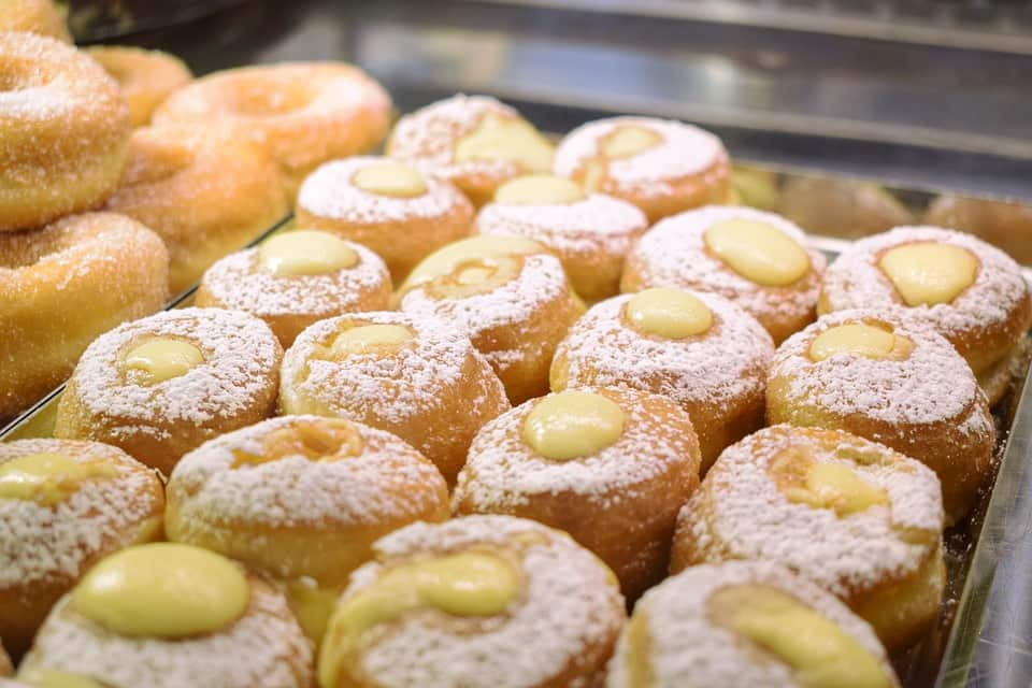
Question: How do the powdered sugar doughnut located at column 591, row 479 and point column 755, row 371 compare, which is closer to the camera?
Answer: The powdered sugar doughnut located at column 591, row 479

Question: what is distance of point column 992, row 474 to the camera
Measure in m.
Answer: Around 0.567 m

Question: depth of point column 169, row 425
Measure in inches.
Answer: Around 20.8 in

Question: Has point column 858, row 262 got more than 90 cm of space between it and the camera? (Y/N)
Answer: N

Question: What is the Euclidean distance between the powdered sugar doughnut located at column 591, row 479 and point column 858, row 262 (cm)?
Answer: Around 21.3 cm

